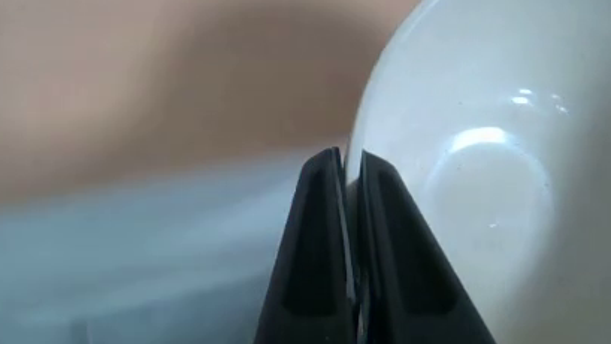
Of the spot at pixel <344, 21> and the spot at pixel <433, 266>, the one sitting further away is the spot at pixel <344, 21>.
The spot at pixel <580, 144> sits 16.5 cm from the camera.
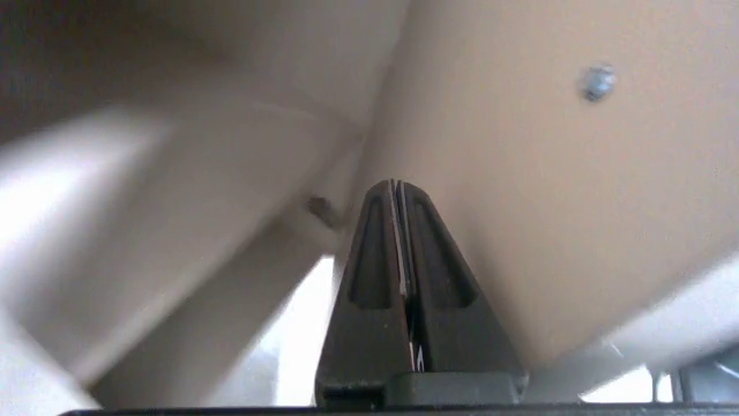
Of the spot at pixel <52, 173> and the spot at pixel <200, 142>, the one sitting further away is the spot at pixel <200, 142>.
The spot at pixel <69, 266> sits 27.1 cm from the camera.
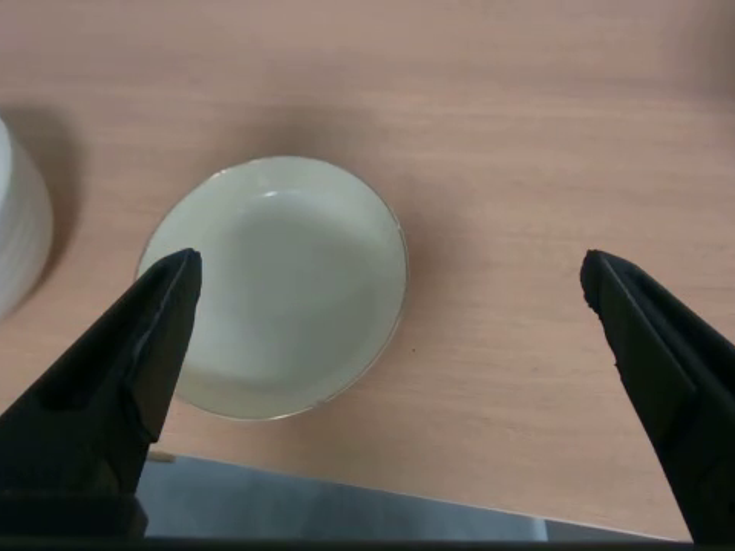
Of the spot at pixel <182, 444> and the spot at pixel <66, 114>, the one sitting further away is the spot at pixel <66, 114>.
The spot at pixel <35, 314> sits 28.1 cm from the camera.
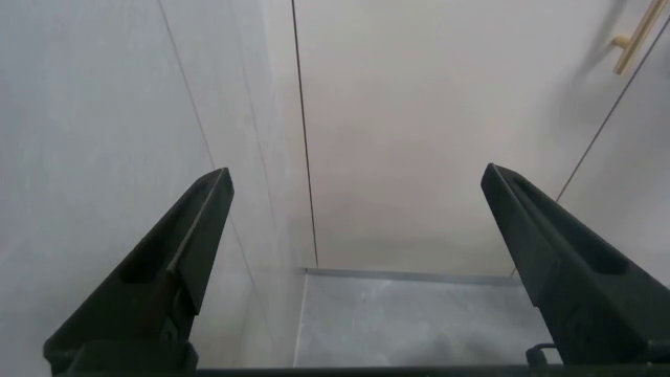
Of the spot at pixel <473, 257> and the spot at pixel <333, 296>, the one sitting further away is the spot at pixel <333, 296>.
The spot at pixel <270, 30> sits 36.3 cm from the camera.
